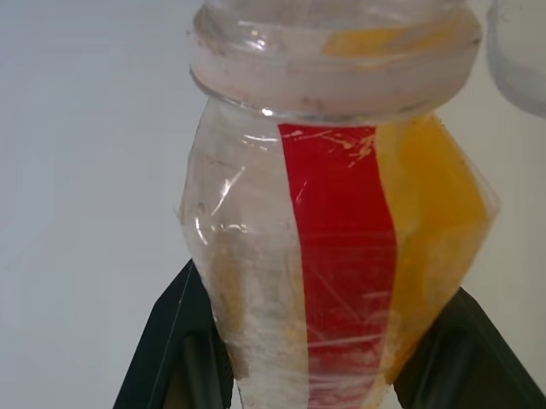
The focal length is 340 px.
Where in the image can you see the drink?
(431,221)

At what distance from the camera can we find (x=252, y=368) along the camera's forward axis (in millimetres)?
69

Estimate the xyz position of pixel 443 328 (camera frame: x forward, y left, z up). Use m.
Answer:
(0.065, -0.033, -0.024)

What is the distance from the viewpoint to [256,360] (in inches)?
2.65

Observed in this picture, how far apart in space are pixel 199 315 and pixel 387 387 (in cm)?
4.4

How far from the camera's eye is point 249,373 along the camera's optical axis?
0.229 ft

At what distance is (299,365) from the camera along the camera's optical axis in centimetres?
6.6

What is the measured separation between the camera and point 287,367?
0.218ft

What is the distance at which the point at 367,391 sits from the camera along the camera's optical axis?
70 millimetres

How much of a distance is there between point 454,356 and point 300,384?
0.031 m

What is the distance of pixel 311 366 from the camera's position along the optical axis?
0.066 metres

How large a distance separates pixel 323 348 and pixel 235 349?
1.8 cm

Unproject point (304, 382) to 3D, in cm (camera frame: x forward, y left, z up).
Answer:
(6.8, -0.7, -3.6)

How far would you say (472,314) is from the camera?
0.066 m

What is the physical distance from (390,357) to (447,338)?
0.012 meters
